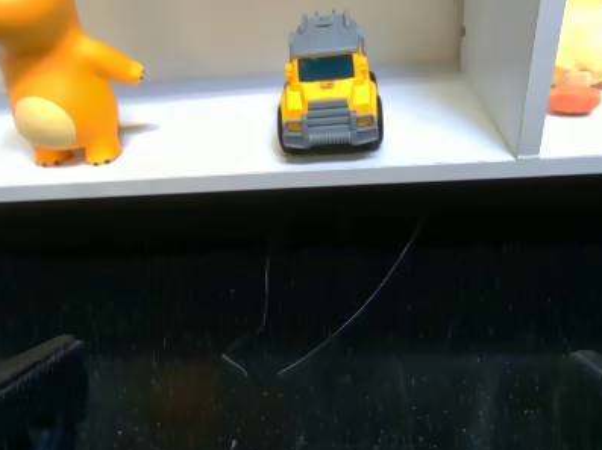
- Which side of the orange toy animal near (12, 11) would you tap to send it toward the middle of the picture, left or right?
- Left
- If a plate must go to the left of both the yellow toy truck and the yellow plush duck in the image, which one must it go beside, the yellow plush duck or the yellow toy truck?
- The yellow toy truck
- Trimming a strip off just one side edge, which side, left or right, would you crop to cut out the yellow toy truck but keep the orange toy animal?
- Right
